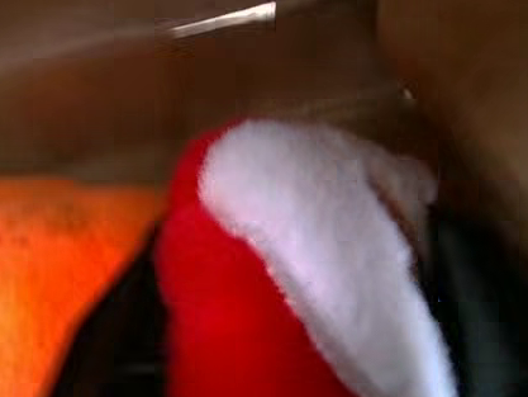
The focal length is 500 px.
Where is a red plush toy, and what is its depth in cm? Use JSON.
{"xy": [314, 383], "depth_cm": 6.6}
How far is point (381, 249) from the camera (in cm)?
6.9
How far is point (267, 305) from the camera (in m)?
0.068
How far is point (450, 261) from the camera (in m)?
0.076
